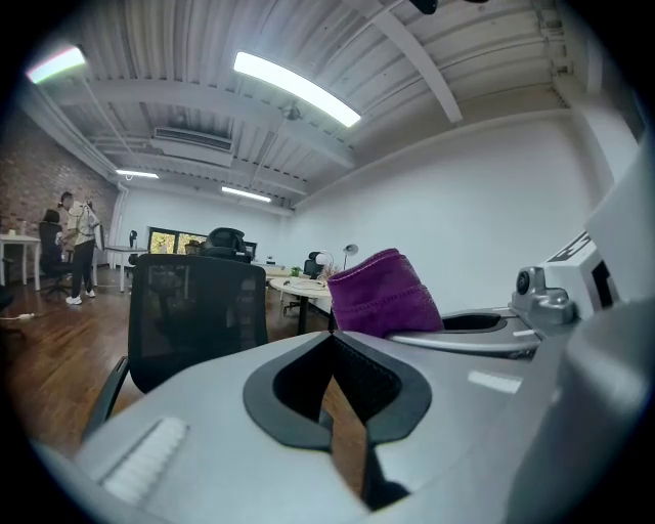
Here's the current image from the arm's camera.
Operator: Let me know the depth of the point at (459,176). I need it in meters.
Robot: 1.23
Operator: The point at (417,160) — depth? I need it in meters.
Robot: 1.61
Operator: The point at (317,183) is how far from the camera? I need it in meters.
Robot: 3.33
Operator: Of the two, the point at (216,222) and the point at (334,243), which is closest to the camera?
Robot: point at (334,243)
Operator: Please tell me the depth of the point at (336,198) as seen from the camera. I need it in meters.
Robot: 2.94
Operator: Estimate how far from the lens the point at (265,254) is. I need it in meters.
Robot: 4.94
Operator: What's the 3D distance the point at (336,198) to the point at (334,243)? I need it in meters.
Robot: 0.92
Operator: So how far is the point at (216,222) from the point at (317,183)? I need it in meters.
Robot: 3.22
